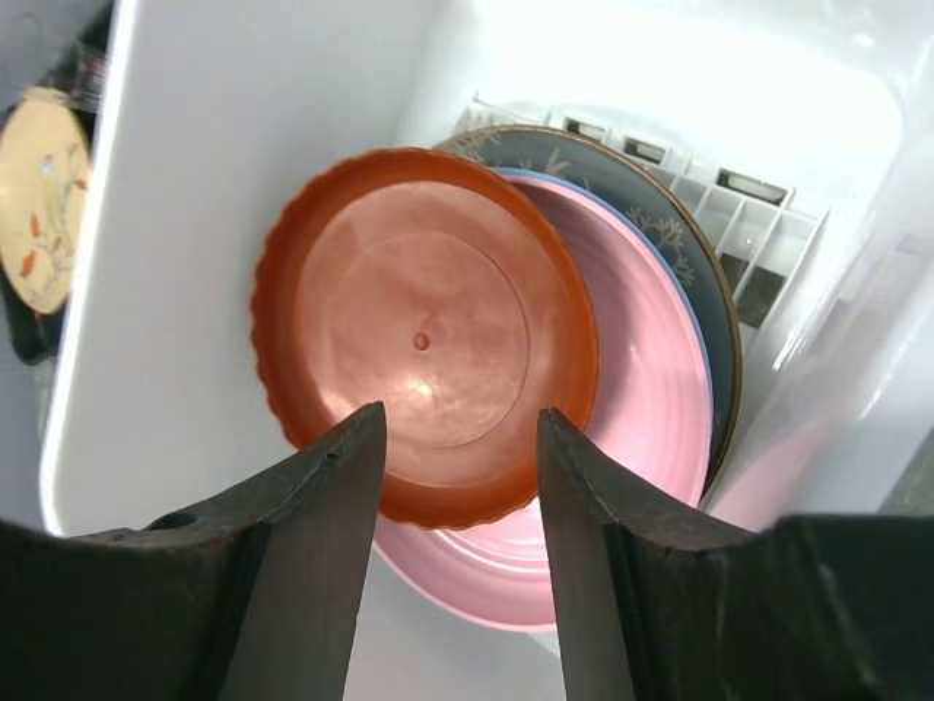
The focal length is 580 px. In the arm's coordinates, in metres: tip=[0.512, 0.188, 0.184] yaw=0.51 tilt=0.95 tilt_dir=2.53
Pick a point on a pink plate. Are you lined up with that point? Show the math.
Pink plate: at (485, 573)
Spot straight below the gripper: (589, 384)
Error right in the image ≈ -0.054 m
Error up in the image ≈ -0.095 m
Image right, in the arm's axes = (cos(yaw), sin(yaw)) = (cos(0.51), sin(0.51)) = (0.873, 0.488)
Image up, in the arm's axes = (-sin(yaw), cos(yaw)) = (-0.488, 0.873)
Move = error right × image right + error up × image up = -0.054 × (0.873, 0.488) + (-0.095) × (-0.488, 0.873) = (-0.001, -0.109) m
Goal = tip + move = (0.512, 0.188) + (-0.001, -0.109) = (0.511, 0.079) m
Distance to move = √((-0.001)² + (-0.109)²) = 0.109 m
Lined up (within 0.02 m)? 0.109 ≥ 0.02, so no
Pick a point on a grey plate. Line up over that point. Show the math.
Grey plate: at (540, 149)
Spot straight below the gripper: (589, 384)
Error right in the image ≈ -0.027 m
Error up in the image ≈ 0.099 m
Image right, in the arm's axes = (cos(yaw), sin(yaw)) = (cos(0.51), sin(0.51)) = (0.873, 0.488)
Image up, in the arm's axes = (-sin(yaw), cos(yaw)) = (-0.488, 0.873)
Move = error right × image right + error up × image up = -0.027 × (0.873, 0.488) + 0.099 × (-0.488, 0.873) = (-0.072, 0.073) m
Goal = tip + move = (0.512, 0.188) + (-0.072, 0.073) = (0.440, 0.261) m
Distance to move = √((-0.072)² + 0.073²) = 0.103 m
Lined up before the move (within 0.02 m)? 0.103 ≥ 0.02, so no
